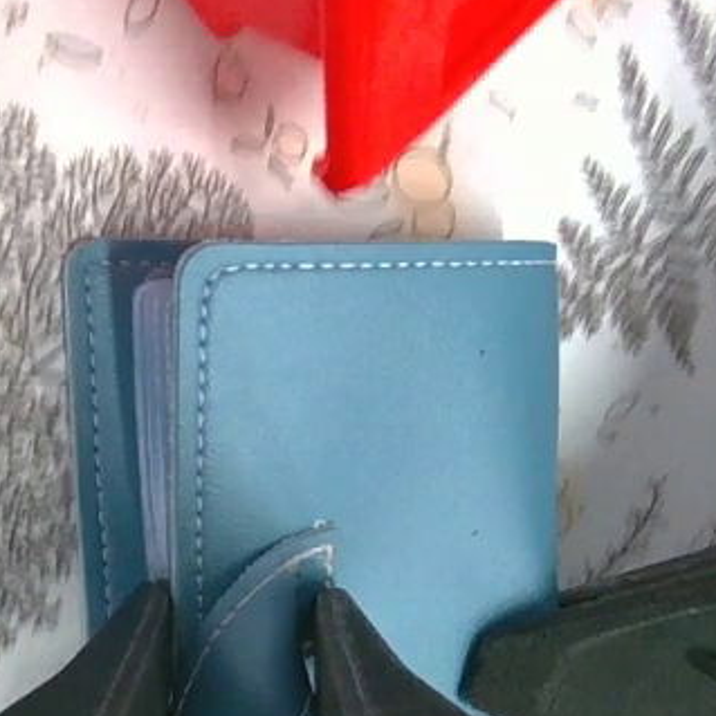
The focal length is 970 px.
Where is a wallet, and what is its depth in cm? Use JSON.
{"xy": [317, 380], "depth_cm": 13.1}
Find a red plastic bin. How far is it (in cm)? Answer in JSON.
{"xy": [411, 10], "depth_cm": 10.3}
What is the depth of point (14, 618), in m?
0.14
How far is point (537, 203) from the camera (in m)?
0.16
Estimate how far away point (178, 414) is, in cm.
12.3
